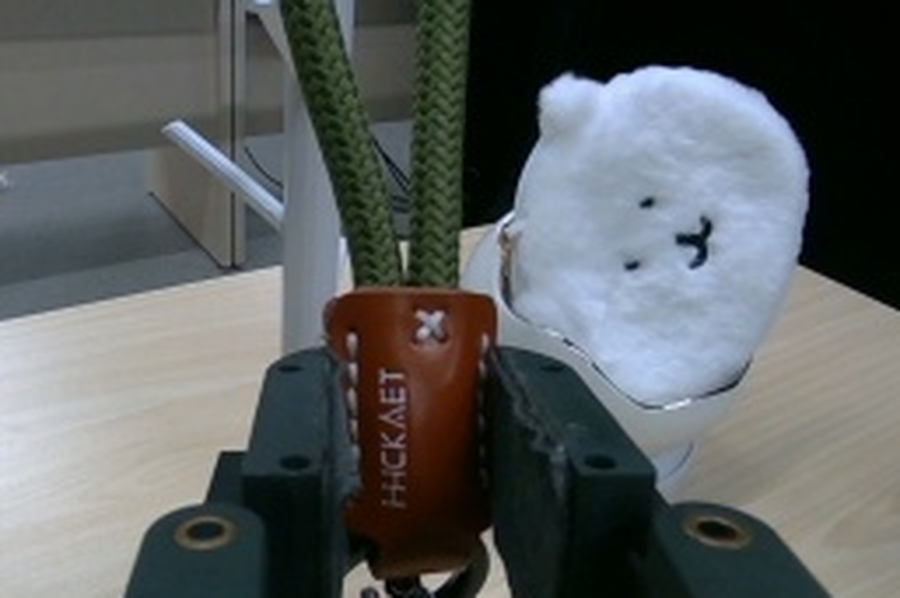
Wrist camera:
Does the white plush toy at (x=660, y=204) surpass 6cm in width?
Yep.
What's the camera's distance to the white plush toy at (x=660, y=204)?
32.1cm.
